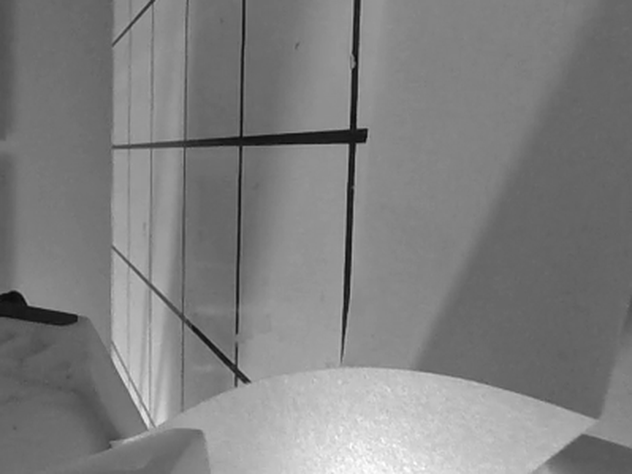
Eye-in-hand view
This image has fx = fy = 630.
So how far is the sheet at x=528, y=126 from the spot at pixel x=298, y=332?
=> 121 mm
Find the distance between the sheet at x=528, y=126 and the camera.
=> 114 mm
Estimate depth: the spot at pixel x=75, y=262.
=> 690 mm
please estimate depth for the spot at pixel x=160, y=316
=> 427 mm
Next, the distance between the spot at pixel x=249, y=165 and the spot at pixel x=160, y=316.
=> 205 mm
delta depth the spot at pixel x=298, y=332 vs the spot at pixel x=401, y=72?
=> 61 mm
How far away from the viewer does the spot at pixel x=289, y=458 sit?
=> 104 mm
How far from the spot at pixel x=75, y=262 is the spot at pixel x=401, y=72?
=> 612 mm
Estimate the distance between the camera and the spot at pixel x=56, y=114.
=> 668 mm
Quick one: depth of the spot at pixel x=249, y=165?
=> 256 mm
